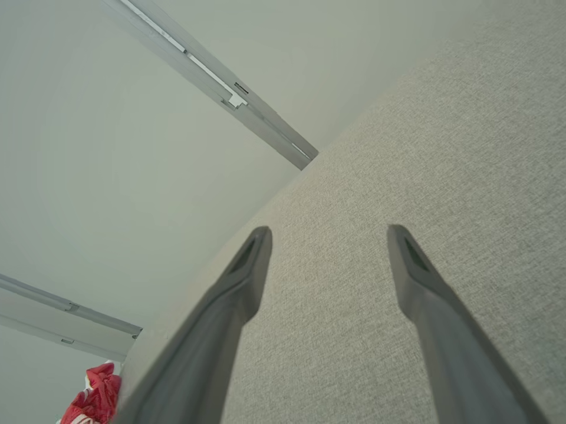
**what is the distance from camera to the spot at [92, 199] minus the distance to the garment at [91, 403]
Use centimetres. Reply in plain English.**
The spot at [92, 199] sits 34.3 centimetres further back.

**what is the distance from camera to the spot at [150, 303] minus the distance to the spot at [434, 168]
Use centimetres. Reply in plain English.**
The spot at [150, 303] sits 92.2 centimetres further back.

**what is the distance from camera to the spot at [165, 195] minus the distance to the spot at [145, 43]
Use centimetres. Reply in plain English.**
The spot at [165, 195] sits 23.1 centimetres further back.

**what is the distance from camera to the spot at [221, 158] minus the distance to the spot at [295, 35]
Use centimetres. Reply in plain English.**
The spot at [221, 158] sits 17.2 centimetres further back.

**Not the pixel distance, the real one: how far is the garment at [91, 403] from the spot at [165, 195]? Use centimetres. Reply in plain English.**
About 49.5 centimetres apart.

